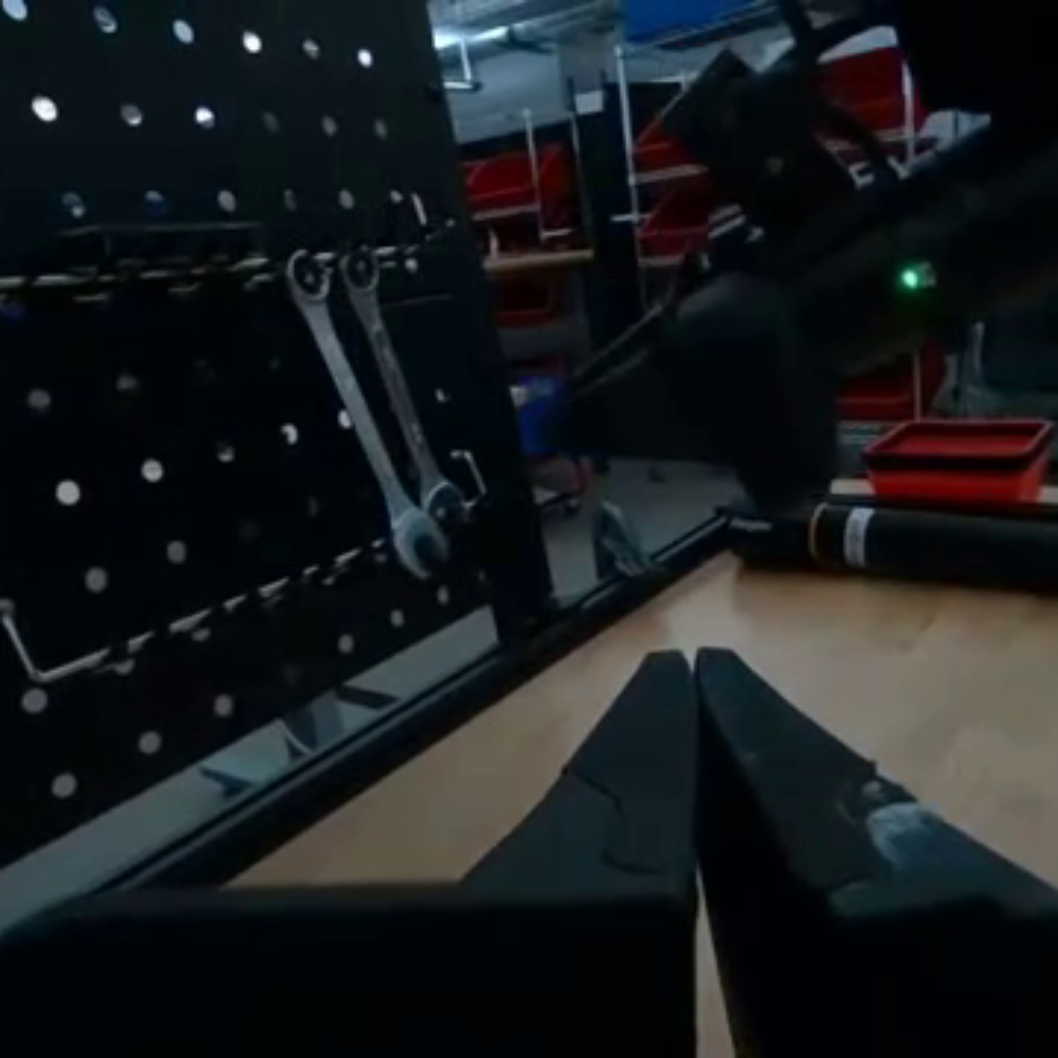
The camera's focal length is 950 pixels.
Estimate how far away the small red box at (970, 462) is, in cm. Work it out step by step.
True size ≈ 12.3 cm
Edge pixels: (865, 462), (1047, 462)
Apparent size = 1047 - 865 = 182 px
Depth = focal length · true size / apparent size = 950 · 12.3 / 182 = 64.2 cm
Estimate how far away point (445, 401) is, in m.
0.483
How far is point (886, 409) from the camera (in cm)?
303.6
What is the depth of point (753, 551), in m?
0.632
